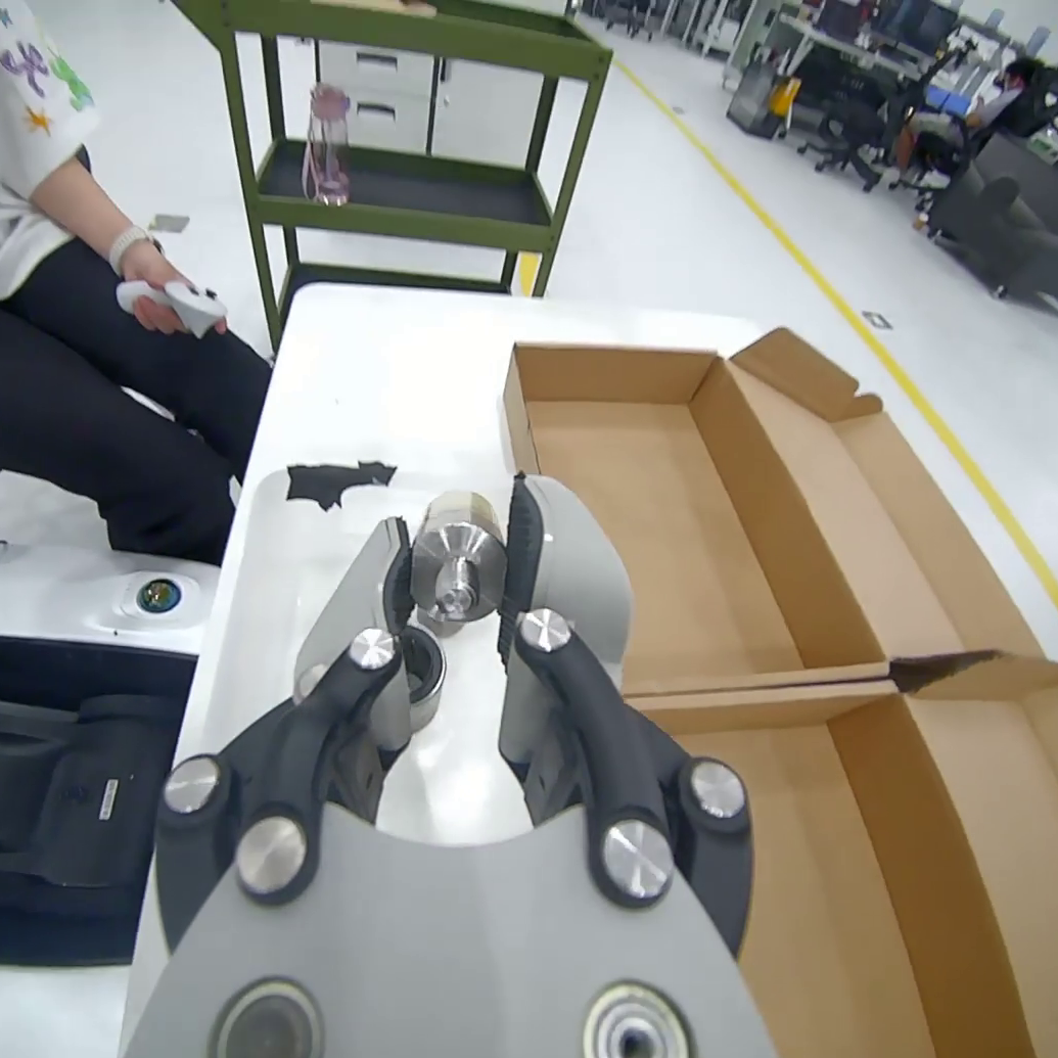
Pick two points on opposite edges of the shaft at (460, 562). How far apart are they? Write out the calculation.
Physical size ≈ 2.2 cm
Edge pixels: (411, 562), (506, 562)
Size in the image = 506 - 411 = 95 px
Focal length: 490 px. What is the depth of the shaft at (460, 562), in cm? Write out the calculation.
Distance = focal length × physical size / size in the image = 490 × 2.2 / 95 = 11.3 cm
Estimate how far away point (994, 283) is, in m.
2.114
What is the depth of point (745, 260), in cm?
195.7
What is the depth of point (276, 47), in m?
0.982
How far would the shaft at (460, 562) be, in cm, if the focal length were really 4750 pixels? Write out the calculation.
Distance = focal length × physical size / size in the image = 4750 × 2.2 / 95 = 110.0 cm
